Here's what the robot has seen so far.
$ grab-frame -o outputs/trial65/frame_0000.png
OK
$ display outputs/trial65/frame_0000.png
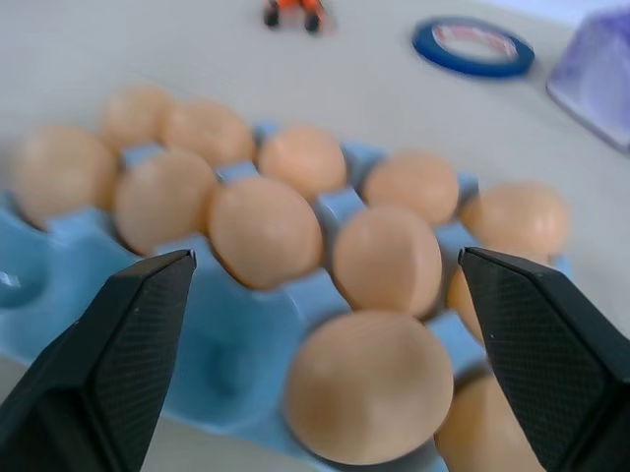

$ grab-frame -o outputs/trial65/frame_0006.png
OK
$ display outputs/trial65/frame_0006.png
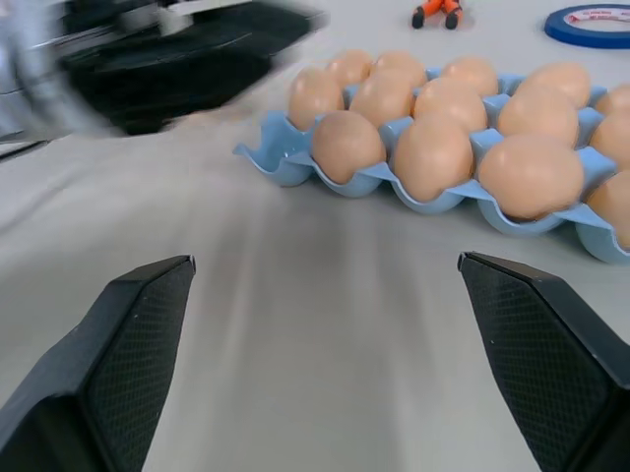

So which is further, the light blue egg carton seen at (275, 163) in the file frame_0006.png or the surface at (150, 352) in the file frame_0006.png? the light blue egg carton seen at (275, 163) in the file frame_0006.png
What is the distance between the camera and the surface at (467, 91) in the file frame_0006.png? 243mm
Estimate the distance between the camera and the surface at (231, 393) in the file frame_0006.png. 162mm
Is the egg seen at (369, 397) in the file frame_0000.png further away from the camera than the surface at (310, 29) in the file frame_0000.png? nope
